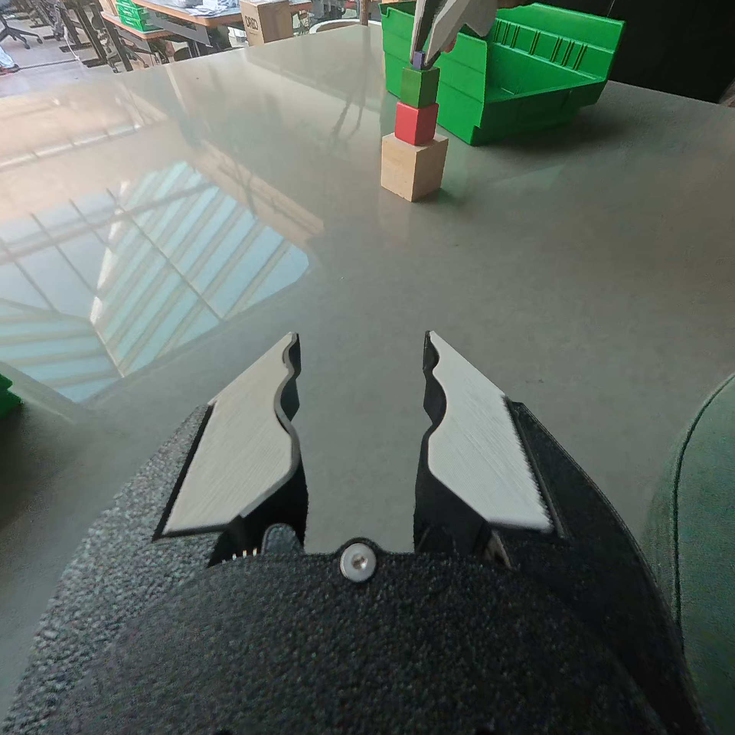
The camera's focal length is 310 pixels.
Range to the spot at (18, 407), in inches? Digits only.

8.2

So how far away from us is the spot at (543, 316) in this picture, in inches? Digits only.

9.9

Say which is nearer to the lens: the spot at (81, 211) or the spot at (324, 107).

spot at (81, 211)

For this image, determine the depth of the spot at (477, 221). Use inches. Digits only.

12.8

